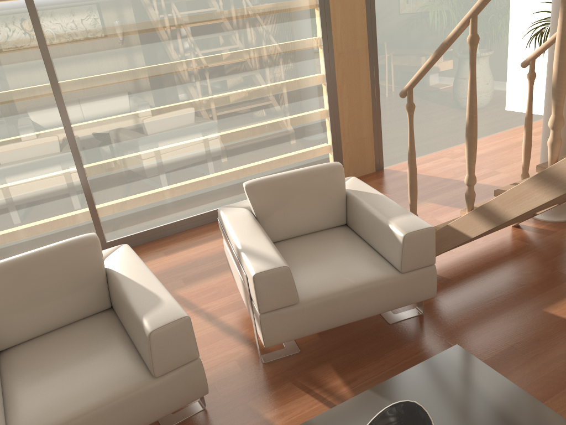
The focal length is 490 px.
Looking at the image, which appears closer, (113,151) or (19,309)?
(19,309)

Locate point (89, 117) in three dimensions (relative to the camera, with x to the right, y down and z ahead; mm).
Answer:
(-1369, -676, 3474)

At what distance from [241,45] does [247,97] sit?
1.31 feet

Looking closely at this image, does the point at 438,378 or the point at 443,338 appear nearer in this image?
the point at 438,378

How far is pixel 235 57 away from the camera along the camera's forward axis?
3.82m

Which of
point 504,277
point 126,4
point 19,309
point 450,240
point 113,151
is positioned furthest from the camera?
point 113,151

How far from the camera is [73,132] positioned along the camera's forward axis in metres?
3.46

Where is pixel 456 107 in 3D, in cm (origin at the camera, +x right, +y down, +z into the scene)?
(178, -108, 503)

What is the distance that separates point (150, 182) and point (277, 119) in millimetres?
1178

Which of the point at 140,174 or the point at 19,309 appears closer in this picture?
the point at 19,309

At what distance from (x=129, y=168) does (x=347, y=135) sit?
1969 mm

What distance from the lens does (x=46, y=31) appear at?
3205 millimetres

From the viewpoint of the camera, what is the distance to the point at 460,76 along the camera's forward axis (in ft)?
16.2

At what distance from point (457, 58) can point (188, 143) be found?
9.29 feet

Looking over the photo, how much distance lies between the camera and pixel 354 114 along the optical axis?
448 cm

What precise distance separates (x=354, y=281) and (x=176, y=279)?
1485 millimetres

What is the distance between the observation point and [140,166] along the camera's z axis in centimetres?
374

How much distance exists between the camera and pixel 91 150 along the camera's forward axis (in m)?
3.54

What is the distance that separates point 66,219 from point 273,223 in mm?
1815

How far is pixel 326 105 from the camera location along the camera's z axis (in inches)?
170

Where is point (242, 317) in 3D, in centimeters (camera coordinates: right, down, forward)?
(-23, 60, 279)

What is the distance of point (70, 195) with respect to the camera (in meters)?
3.59

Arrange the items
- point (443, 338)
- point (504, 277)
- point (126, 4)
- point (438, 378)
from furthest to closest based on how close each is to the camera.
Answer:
point (126, 4) → point (504, 277) → point (443, 338) → point (438, 378)
